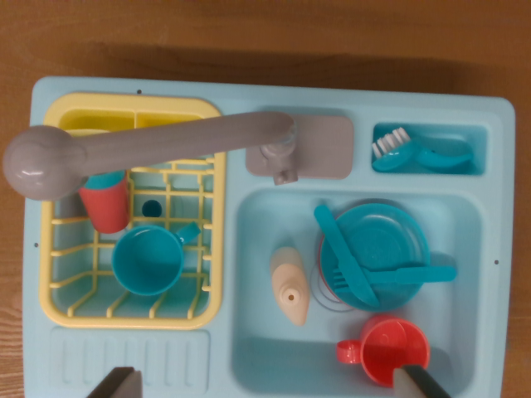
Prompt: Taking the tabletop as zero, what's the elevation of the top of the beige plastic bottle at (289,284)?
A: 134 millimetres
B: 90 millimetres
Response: A

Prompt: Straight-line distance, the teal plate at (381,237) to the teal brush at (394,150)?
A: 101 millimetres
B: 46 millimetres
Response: A

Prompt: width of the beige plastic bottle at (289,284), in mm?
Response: 26 millimetres.

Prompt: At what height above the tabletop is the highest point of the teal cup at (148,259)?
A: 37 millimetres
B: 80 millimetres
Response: B

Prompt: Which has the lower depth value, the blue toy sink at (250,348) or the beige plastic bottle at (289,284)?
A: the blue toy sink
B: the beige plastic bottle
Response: B

